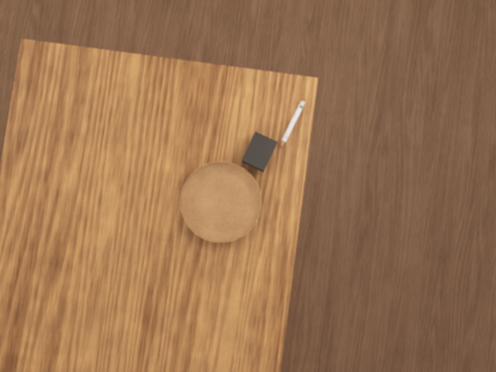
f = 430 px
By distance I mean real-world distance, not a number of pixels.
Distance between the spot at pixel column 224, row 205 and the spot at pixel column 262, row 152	14 centimetres
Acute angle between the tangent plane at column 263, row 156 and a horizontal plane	0°
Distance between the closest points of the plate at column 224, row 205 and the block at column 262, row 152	1 centimetre
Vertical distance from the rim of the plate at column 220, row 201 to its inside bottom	2 centimetres
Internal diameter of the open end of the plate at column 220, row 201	17 centimetres
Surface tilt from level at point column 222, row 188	0°
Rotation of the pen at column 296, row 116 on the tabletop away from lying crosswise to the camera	63°
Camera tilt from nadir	3°
